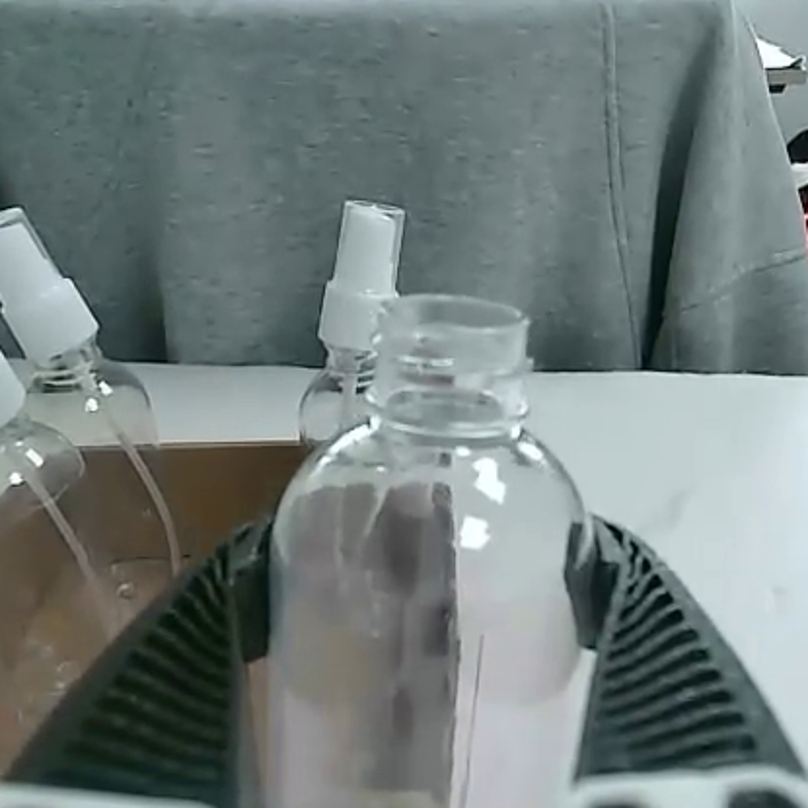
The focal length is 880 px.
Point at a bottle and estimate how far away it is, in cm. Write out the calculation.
Pixel: (429, 536)
Opposite edges: (272, 587), (566, 592)
Size in the image = sqrt((566 - 272)^2 + (592 - 587)^2) = 294 px
Actual size: about 4.3 cm
Distance from the camera = focal length * actual size / size in the image = 880 * 4.3 / 294 = 12.9 cm
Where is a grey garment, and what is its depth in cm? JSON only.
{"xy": [575, 141], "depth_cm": 46.5}
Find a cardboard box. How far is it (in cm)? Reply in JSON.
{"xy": [220, 487], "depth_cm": 33.5}
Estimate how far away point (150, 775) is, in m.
0.087
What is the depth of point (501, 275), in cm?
50.4
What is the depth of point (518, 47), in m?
0.441
